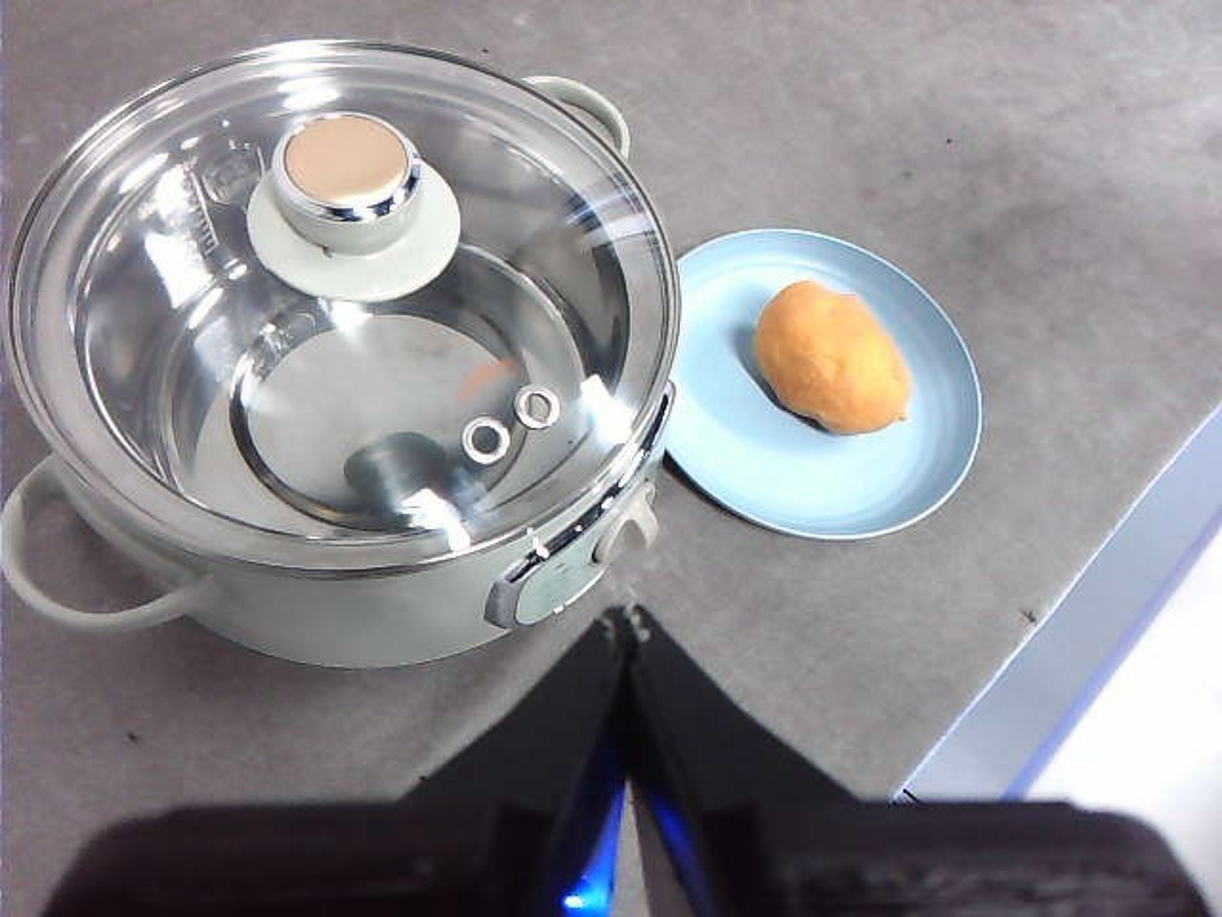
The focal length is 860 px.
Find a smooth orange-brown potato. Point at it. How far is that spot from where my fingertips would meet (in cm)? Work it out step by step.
Where the fingertips would meet: pixel (624, 634), depth ≈ 13.3 cm
Smooth orange-brown potato: pixel (829, 362), depth ≈ 44.9 cm
Forward = object depth - fingertip depth = 44.9 - 13.3 = 31.6 cm
Right of the fingertips ≈ 10.6 cm
Down from the fingertips ≈ -7.7 cm
Total distance = √(forward² + right² + down²) = √(31.6² + 10.6² + (-7.7)²) = 34.2 cm
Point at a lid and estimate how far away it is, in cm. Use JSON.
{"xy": [249, 352], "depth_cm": 39.2}
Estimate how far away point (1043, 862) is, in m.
0.052
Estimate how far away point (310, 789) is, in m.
0.377
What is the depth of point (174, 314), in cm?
36.0
